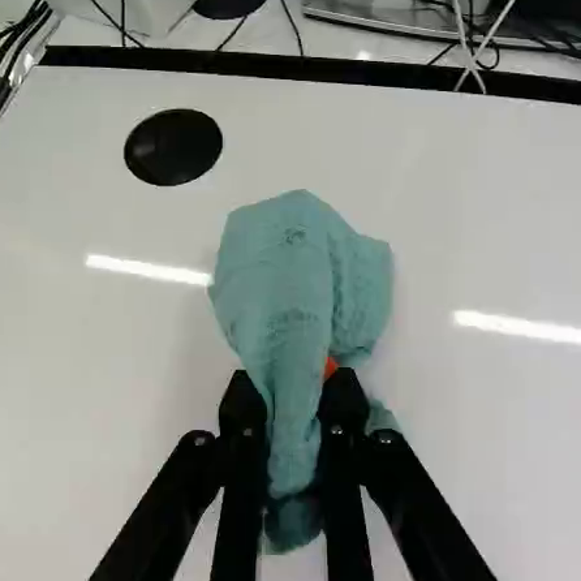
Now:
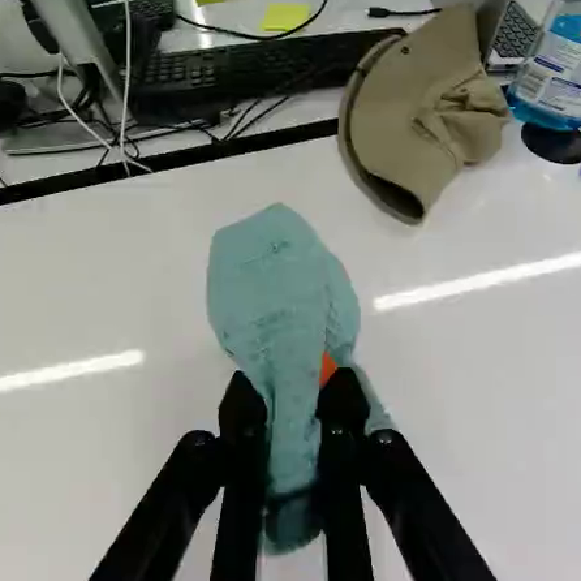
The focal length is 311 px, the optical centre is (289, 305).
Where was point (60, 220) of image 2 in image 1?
[374, 123]
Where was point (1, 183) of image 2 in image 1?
[299, 49]
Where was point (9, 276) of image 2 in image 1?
[305, 178]
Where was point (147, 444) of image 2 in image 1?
[511, 500]
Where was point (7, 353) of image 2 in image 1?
hidden
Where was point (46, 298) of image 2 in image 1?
[357, 226]
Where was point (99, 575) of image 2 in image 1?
on the gripper
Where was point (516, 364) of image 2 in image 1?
out of view
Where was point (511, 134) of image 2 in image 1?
out of view
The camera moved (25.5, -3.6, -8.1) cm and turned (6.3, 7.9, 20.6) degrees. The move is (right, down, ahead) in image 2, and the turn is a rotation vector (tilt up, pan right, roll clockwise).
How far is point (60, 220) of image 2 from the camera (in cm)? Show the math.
In image 1: (374, 123)
Lens distortion: small
Without the rotation = (374, 123) rotated by (-6.3, -7.9, -20.6) degrees = (269, 158)
Shift in x = 269 − 60 = 209 px
Pixels from centre = 269 − 289 = -20 px
Depth = (focal length × move right − pixels from centre × move ahead) / shift = (311 × 25.5 − (-20) × (-8.1)) / 209 = (7930.5 − 162) / 209 = 7768.5 / 209 = 37.2 cm
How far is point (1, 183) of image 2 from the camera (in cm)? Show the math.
In image 1: (299, 49)
Lens distortion: small
Without the rotation = (299, 49) rotated by (-6.3, -7.9, -20.6) degrees = (177, 115)
Shift in x = 177 − 1 = 176 px
Pixels from centre = 177 − 289 = -112 px
Depth = (focal length × move right − pixels from centre × move ahead) / shift = (311 × 25.5 − (-112) × (-8.1)) / 176 = (7930.5 − 907.2) / 176 = 7023.3 / 176 = 39.9 cm
